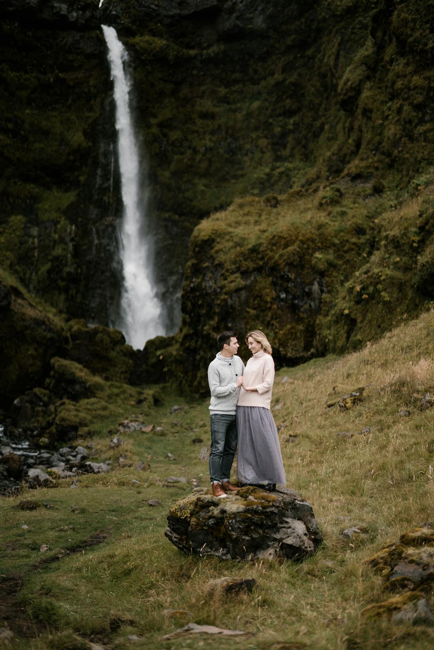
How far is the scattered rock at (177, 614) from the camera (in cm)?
547.7
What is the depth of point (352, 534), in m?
7.031
